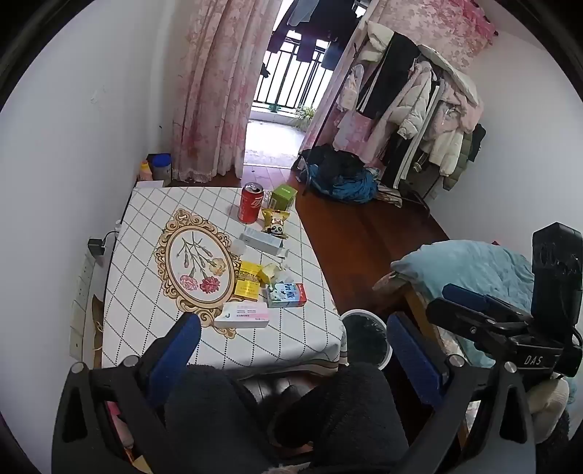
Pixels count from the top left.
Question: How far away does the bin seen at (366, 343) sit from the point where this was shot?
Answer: 31.9 in

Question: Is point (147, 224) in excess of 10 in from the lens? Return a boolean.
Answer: true

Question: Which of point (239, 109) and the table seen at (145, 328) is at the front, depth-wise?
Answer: the table seen at (145, 328)

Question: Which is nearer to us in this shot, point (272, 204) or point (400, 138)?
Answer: point (272, 204)

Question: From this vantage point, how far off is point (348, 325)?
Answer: 31.6 in

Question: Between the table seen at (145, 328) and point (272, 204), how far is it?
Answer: 19.3 in

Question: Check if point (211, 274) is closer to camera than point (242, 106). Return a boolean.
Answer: true

